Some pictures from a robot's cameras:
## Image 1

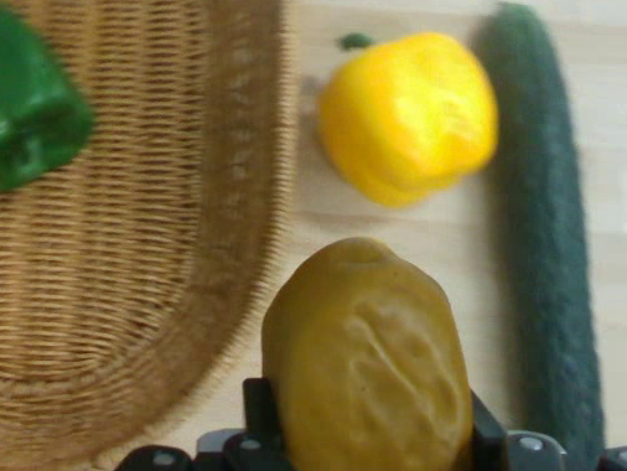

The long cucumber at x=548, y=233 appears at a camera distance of 36 cm.
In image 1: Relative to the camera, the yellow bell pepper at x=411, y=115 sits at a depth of 34 cm.
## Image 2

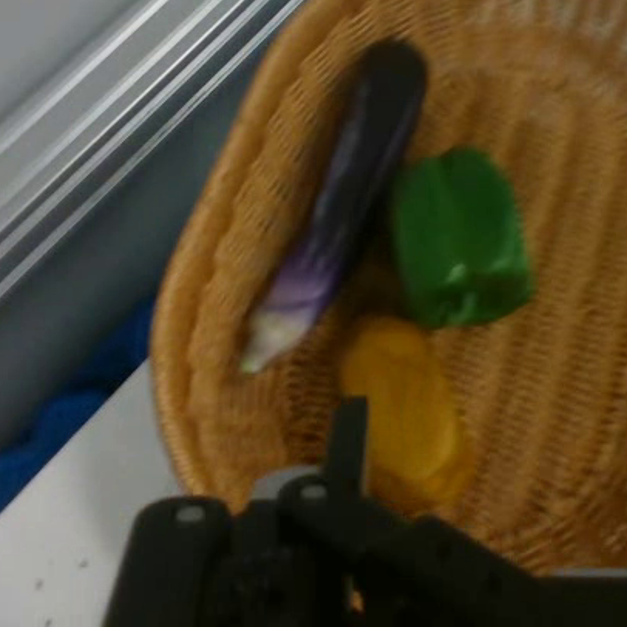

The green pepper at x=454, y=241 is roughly 6 cm across.
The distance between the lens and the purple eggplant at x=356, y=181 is 47 cm.
